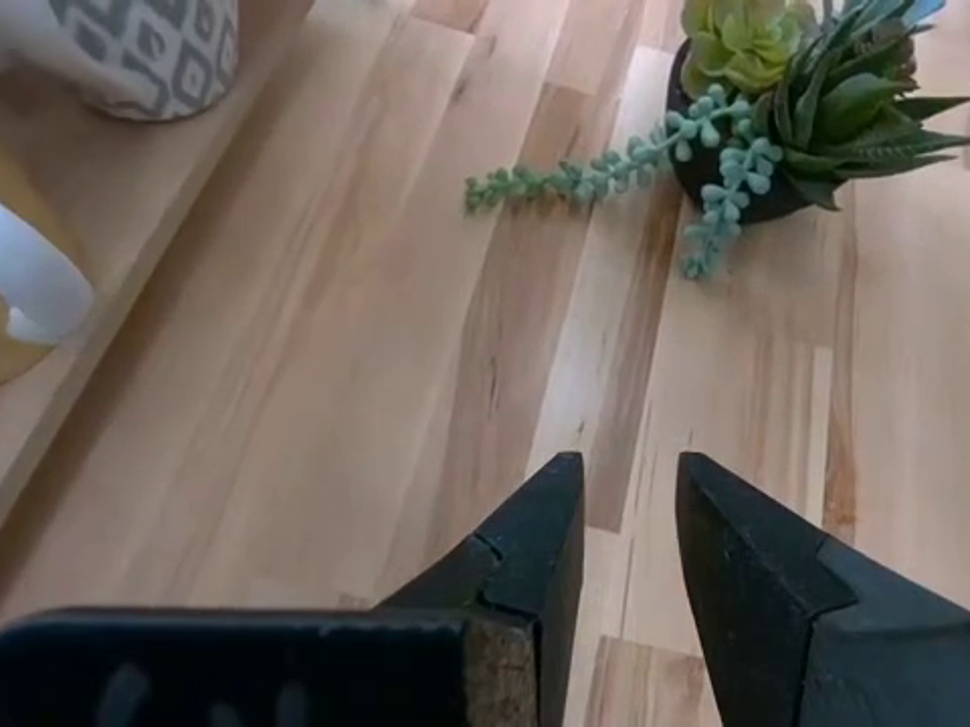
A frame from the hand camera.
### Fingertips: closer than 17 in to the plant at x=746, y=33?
yep

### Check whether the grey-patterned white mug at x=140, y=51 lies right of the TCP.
nope

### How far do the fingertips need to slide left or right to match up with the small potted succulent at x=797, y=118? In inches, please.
3.1 in right

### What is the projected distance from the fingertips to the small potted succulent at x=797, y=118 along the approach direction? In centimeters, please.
about 18.6 cm

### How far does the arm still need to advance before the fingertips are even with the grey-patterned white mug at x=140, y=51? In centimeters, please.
about 14.5 cm

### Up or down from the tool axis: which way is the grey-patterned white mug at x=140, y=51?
up

